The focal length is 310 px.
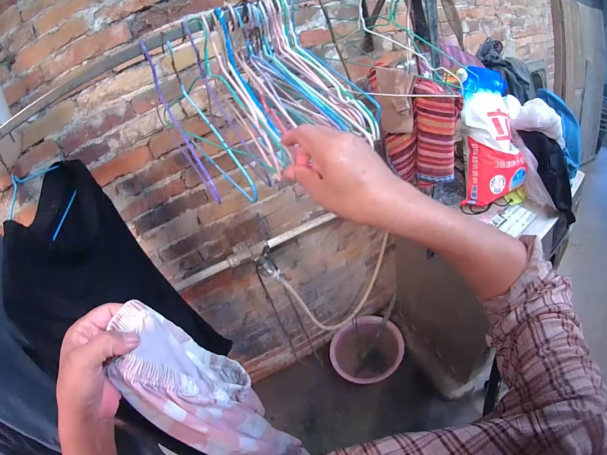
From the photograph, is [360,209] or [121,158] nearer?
[360,209]

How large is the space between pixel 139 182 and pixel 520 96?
1545mm

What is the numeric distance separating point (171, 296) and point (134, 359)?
23.91 inches

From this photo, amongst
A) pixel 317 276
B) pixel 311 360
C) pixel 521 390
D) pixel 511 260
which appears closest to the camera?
pixel 521 390

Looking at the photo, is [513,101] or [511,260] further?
[513,101]

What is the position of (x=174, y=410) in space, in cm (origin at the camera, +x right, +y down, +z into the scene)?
(-12.0, 17.9, 24.0)

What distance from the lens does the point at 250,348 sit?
1284 millimetres

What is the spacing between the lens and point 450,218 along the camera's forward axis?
0.918ft

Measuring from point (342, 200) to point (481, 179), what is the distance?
72.1 cm

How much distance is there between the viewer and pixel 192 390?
10.93 inches

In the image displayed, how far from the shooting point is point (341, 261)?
1.267 meters

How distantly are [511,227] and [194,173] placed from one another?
0.915m

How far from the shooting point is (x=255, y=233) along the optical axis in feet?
3.146

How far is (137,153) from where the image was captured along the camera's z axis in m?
0.698

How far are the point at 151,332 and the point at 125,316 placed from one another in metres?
0.027

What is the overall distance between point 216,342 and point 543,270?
0.972 m

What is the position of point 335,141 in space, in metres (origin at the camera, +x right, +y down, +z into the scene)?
(0.031, -0.080, 0.279)

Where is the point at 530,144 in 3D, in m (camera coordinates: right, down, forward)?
(0.705, -0.237, 0.738)

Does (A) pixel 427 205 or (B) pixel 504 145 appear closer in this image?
(A) pixel 427 205

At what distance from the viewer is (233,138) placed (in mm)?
779

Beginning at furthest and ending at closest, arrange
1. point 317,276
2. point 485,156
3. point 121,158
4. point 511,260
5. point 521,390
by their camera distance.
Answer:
point 317,276
point 485,156
point 121,158
point 511,260
point 521,390

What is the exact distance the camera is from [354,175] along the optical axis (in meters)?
0.271

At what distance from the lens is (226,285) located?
105.7cm
